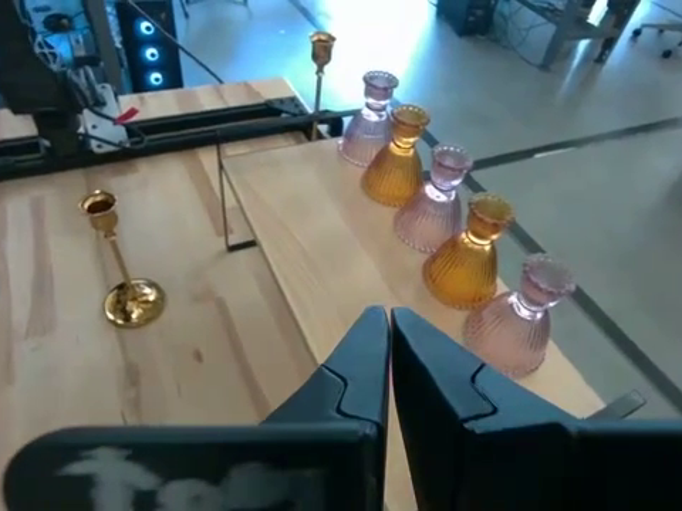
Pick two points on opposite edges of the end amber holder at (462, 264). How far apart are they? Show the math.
Actual size ≈ 10.1 cm
Edges: (443, 301), (511, 207)
Apparent size = √((511 - 443)² + (301 - 207)²) = 116 px
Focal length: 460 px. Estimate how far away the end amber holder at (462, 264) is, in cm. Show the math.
Depth = focal length × actual size / apparent size = 460 × 10.1 / 116 = 40.1 cm
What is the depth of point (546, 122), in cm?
263.6
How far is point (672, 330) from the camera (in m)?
1.716
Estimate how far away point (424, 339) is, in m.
0.086
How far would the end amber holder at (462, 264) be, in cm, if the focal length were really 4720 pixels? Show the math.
Depth = focal length × actual size / apparent size = 4720 × 10.1 / 116 = 411.0 cm
